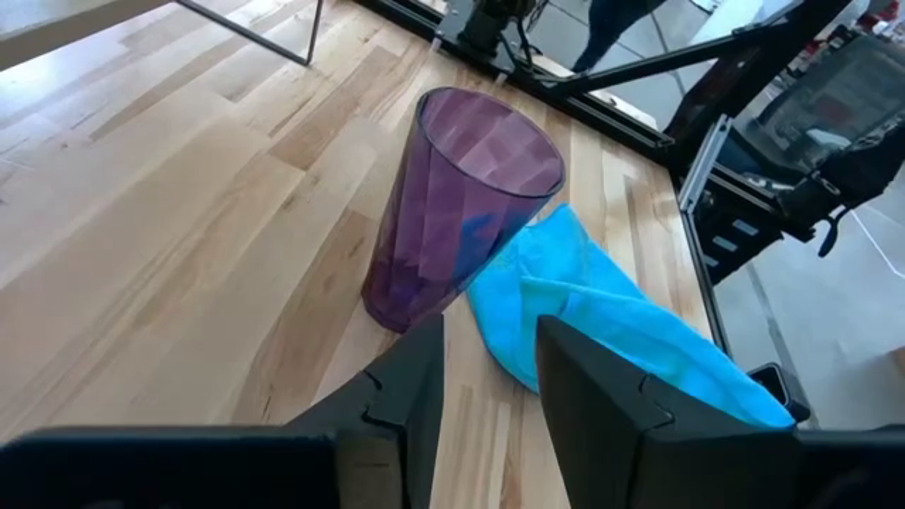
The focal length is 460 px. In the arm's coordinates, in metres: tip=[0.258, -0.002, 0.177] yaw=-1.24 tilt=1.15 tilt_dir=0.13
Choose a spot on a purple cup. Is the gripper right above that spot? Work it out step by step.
Purple cup: pixel (454, 198)
Going straight down, the gripper lands: below the picture
Gap right in the picture ≈ 0.012 m
Gap up in the picture ≈ 0.123 m
Picture right, in the arm's axes = (cos(yaw), sin(yaw)) = (cos(-1.24), sin(-1.24)) = (0.325, -0.946)
Picture up, in the arm's axes = (-sin(yaw), cos(yaw)) = (0.946, 0.325)
Move = gap right * picture right + gap up * picture up = 0.012 * (0.325, -0.946) + 0.123 * (0.946, 0.325) = (0.120, 0.029) m
New position = tip + move = (0.258, -0.002) + (0.120, 0.029) = (0.378, 0.027) m
Length of the move = sqrt(0.120^2 + 0.029^2) = 0.123 m
Lined up (within 0.02 m)? 0.123 >= 0.02, so no
